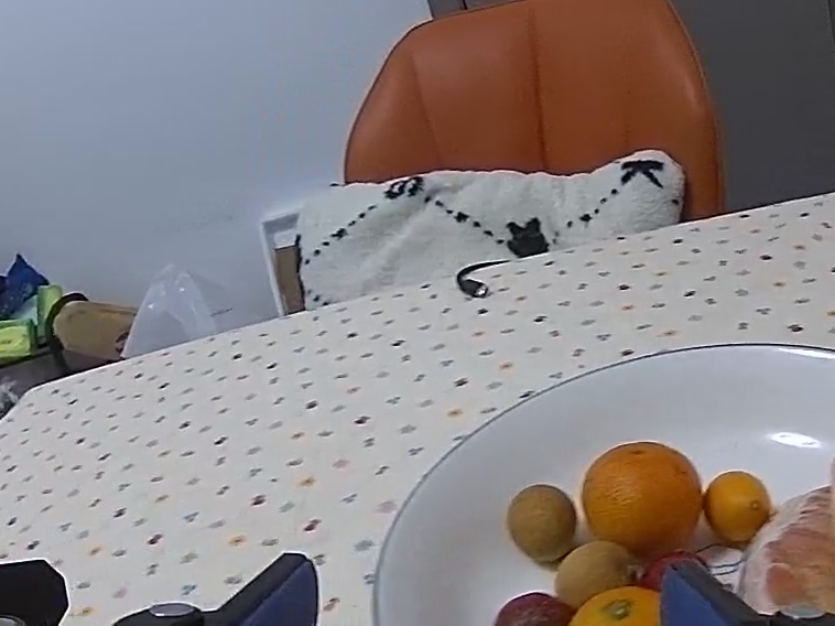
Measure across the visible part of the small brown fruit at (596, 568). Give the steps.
Actual span ≈ 2.6 cm
Endpoints: (554, 587), (630, 553)
Span in the image = √((630 - 554)² + (587 - 553)²) = 83 px
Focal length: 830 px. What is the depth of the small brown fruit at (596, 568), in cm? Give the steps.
Depth = focal length × actual span / span in the image = 830 × 2.6 / 83 = 26.0 cm
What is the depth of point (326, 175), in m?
1.775
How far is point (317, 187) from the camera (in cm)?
178.5
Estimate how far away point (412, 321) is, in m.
0.531
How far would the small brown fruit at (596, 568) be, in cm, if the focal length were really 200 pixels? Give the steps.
Depth = focal length × actual span / span in the image = 200 × 2.6 / 83 = 6.3 cm
